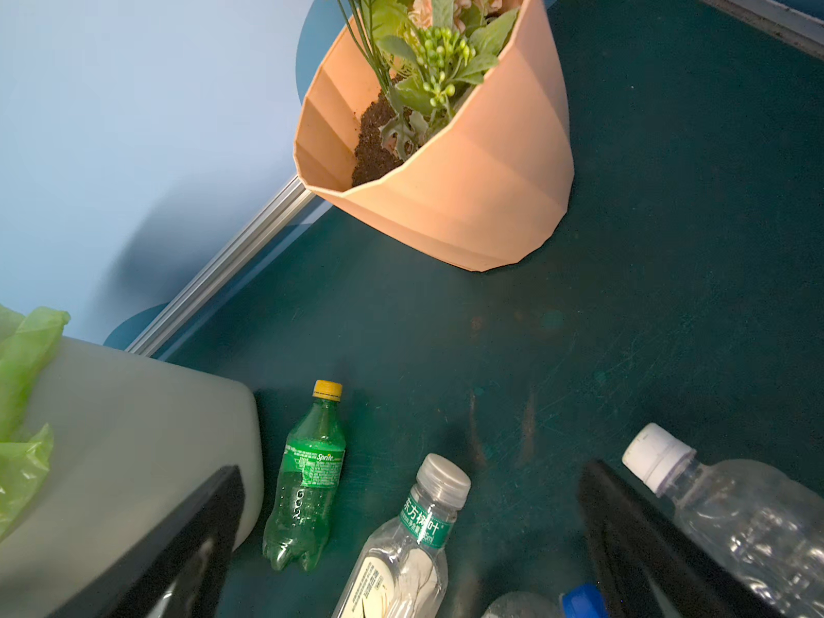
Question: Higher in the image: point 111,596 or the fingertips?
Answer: The fingertips.

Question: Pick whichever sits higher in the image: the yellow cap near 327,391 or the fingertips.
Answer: The yellow cap near 327,391.

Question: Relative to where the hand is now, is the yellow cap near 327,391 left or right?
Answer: Left.

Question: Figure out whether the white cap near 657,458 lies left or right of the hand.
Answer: Right.

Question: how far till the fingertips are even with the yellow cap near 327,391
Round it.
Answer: 22 centimeters.

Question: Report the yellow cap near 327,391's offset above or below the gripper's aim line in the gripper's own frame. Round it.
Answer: 18 centimeters down.

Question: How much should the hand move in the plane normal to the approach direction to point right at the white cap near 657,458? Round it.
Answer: 14 centimeters right and 8 centimeters down.

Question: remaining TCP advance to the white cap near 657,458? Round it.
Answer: 7 centimeters.

